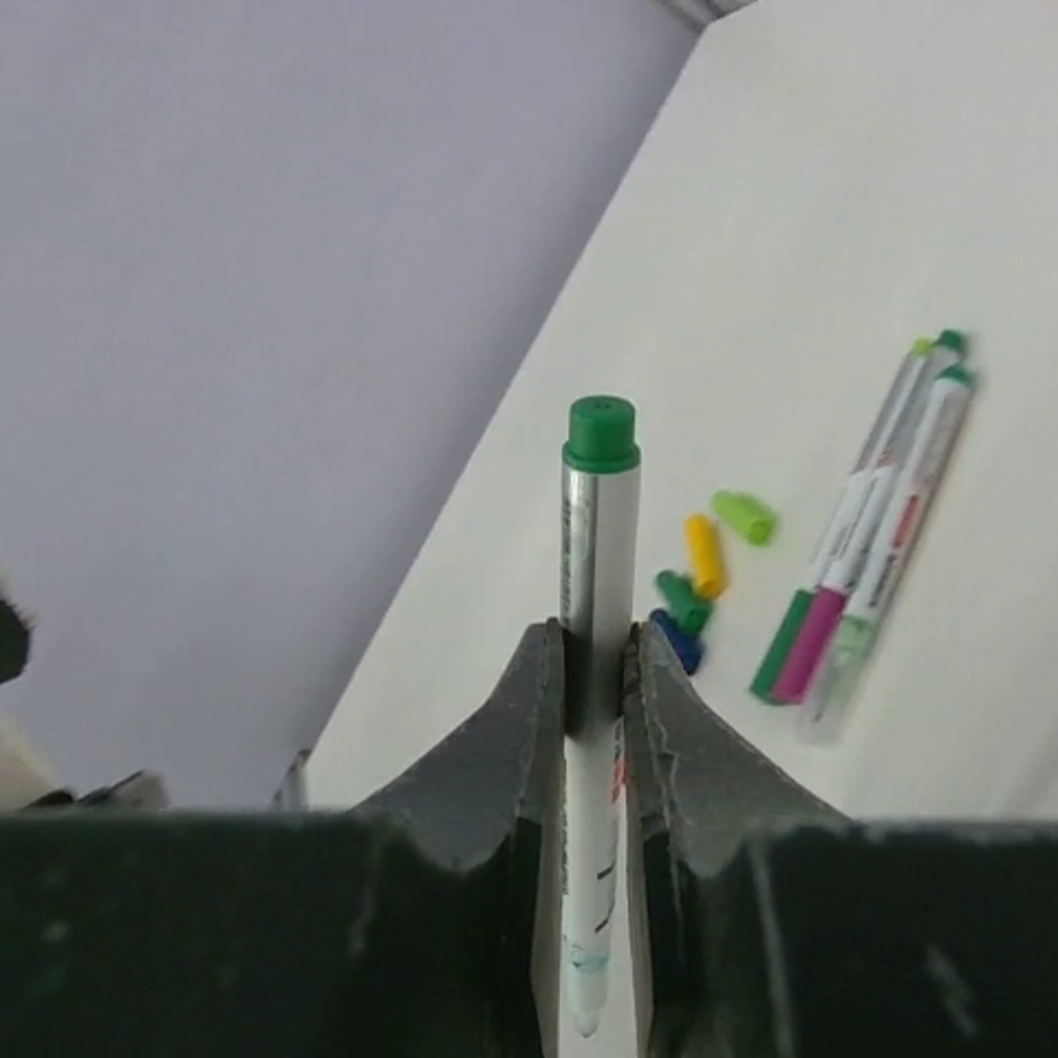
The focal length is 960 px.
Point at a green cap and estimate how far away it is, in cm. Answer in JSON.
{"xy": [602, 450], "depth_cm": 13.6}
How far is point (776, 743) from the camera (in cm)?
32.2
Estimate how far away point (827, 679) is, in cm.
30.4
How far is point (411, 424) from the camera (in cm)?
80.7
